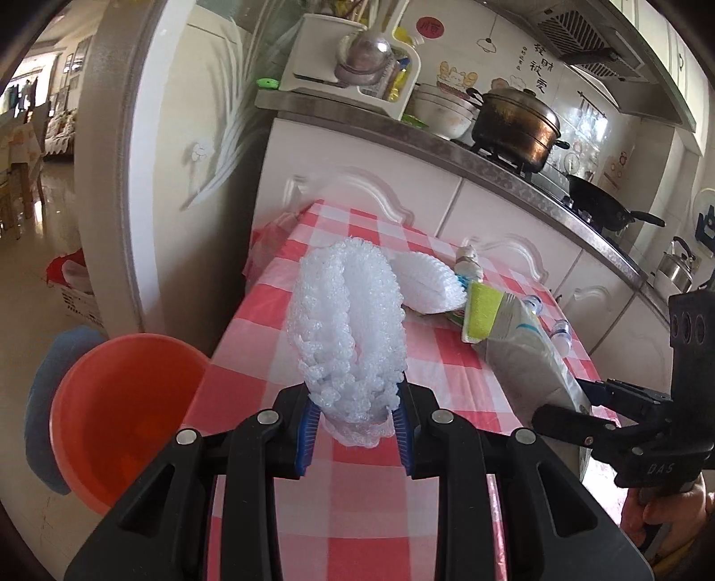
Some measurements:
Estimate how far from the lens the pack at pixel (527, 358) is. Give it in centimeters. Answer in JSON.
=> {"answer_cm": 12.8}
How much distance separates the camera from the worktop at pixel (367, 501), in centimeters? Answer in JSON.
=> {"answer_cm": 14.6}
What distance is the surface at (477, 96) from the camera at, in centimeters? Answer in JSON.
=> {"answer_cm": 62.8}
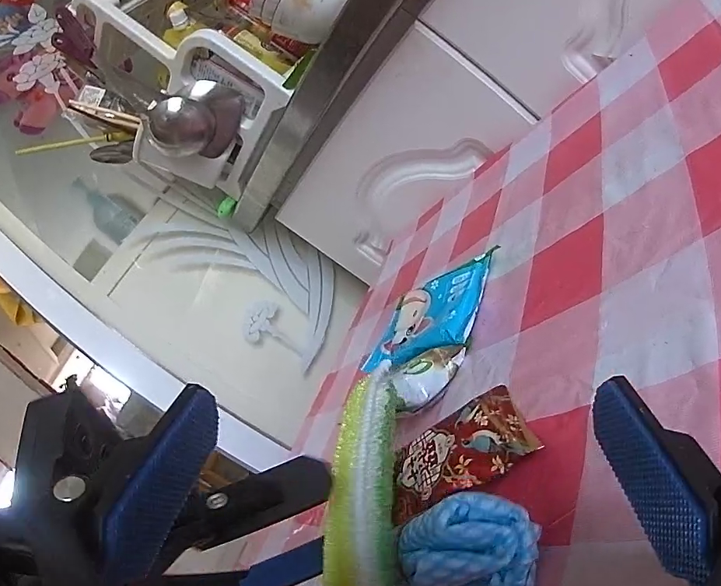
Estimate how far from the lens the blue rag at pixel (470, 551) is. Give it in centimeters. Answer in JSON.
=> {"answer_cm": 13.4}
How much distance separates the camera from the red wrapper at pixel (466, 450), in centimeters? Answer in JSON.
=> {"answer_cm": 19.3}
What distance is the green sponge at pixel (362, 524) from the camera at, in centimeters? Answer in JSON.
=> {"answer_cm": 15.1}
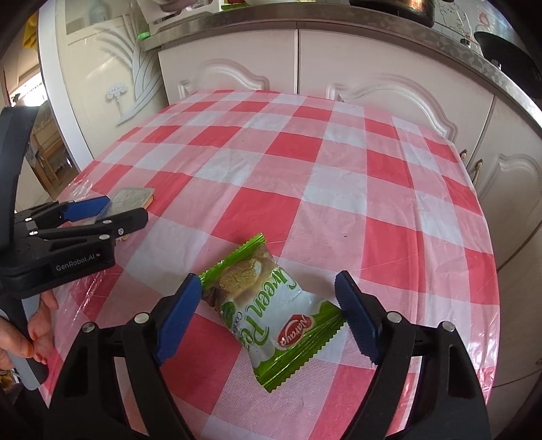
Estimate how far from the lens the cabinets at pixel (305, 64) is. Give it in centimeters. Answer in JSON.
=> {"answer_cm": 31.3}
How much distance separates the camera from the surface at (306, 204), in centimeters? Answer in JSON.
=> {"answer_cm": 16.7}
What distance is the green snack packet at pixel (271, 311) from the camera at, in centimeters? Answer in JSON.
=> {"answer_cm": 9.0}
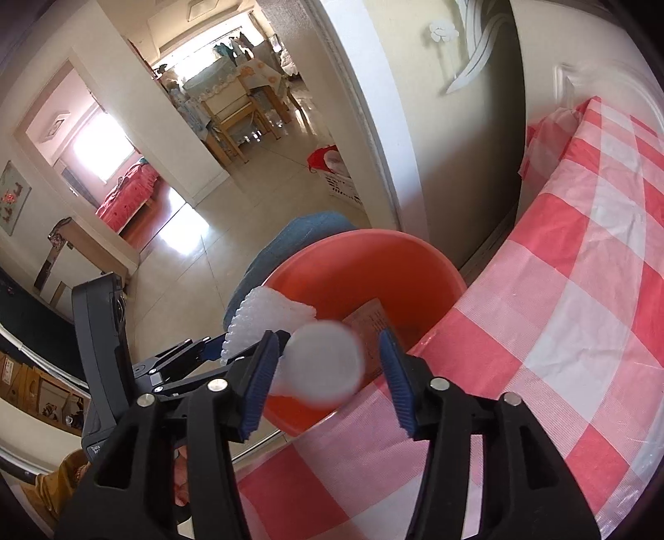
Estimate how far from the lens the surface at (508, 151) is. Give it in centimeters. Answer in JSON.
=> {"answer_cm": 48.5}
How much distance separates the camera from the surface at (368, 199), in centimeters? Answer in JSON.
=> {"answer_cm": 52.7}
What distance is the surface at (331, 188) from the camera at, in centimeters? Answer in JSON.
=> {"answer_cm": 114.0}
